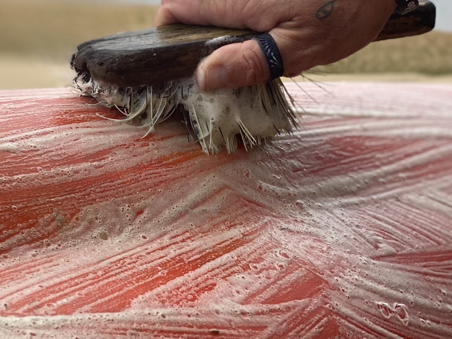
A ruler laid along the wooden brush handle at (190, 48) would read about 22.5 cm.
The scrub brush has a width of 7.8 cm.
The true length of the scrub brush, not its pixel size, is 22.2 cm.
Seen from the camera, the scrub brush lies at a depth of 73.1 cm.
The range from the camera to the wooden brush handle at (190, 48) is 71.2 cm.
